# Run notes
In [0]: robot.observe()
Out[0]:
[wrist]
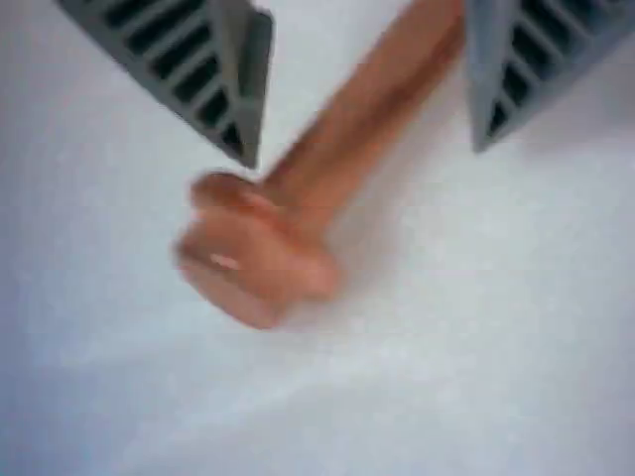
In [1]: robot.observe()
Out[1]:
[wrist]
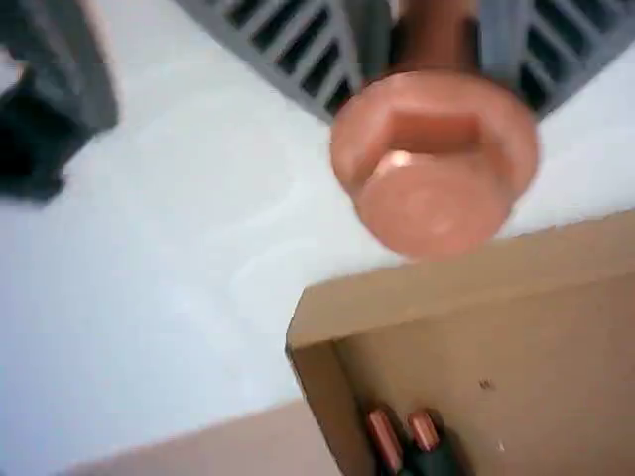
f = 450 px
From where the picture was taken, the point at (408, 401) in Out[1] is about 300 mm away.
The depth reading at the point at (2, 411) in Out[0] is 151 mm.
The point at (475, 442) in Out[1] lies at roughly 298 mm from the camera.
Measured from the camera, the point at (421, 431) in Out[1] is 289 mm away.
